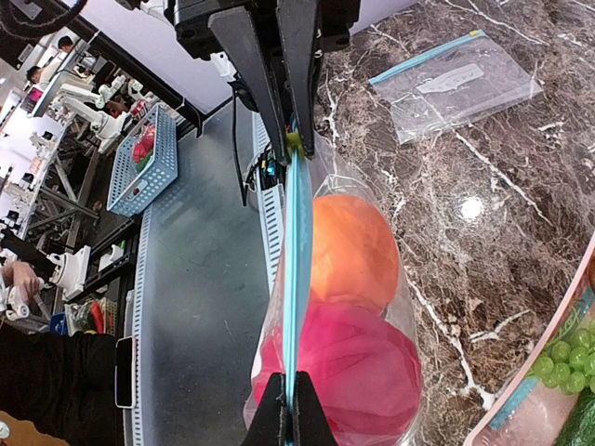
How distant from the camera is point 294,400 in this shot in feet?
0.254

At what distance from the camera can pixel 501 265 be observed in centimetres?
28.6

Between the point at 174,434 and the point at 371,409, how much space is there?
19.43 inches

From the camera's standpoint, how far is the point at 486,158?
0.339 m

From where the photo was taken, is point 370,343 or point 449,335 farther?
point 449,335

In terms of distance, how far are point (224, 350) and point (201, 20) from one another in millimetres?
431

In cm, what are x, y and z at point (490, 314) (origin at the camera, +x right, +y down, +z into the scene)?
(20.7, 9.3, 27.4)

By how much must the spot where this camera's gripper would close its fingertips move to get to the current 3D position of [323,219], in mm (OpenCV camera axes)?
(18, -54, 68)

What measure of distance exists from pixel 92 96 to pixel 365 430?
1.330 m

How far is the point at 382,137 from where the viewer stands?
443 millimetres

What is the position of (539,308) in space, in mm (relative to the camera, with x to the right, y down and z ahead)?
(253, 86, 244)

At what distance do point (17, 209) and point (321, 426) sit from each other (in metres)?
3.602

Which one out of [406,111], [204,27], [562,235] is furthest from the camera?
[406,111]

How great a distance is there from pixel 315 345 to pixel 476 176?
33.5 centimetres

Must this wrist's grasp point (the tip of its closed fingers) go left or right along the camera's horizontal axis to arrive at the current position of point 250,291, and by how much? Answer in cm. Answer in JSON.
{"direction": "left", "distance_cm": 5.7}

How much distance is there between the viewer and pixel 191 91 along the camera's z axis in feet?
2.384

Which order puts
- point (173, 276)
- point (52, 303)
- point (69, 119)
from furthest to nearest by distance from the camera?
1. point (69, 119)
2. point (52, 303)
3. point (173, 276)

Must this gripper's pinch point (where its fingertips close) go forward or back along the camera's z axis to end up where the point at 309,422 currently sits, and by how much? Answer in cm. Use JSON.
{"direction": "back", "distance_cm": 2.9}

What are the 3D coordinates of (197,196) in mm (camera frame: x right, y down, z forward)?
(-191, -57, 649)

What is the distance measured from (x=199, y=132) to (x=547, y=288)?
2.522ft

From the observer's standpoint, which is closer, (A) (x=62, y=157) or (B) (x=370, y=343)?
(B) (x=370, y=343)

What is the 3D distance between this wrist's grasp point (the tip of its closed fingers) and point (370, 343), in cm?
3.4

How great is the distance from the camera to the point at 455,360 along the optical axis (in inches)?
10.88

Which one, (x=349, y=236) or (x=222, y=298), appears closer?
(x=349, y=236)

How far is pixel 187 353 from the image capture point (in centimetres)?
48.6

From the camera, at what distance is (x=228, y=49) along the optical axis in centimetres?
13.0

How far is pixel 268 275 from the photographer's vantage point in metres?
0.457
